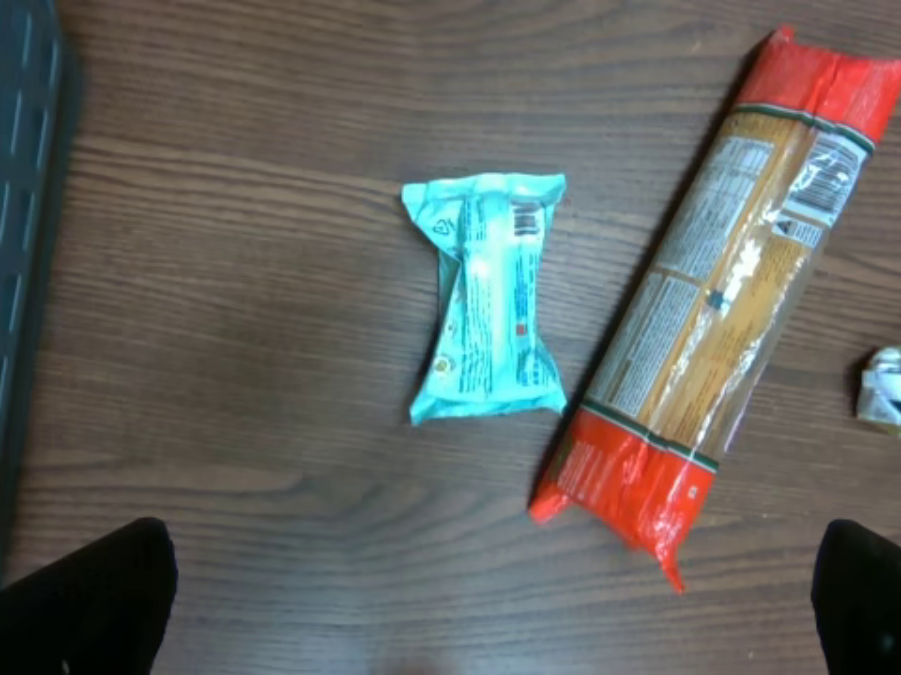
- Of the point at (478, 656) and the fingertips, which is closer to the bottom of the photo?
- the point at (478, 656)
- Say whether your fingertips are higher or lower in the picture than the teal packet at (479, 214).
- lower
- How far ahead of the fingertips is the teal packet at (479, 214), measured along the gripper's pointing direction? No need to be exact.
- 23 centimetres
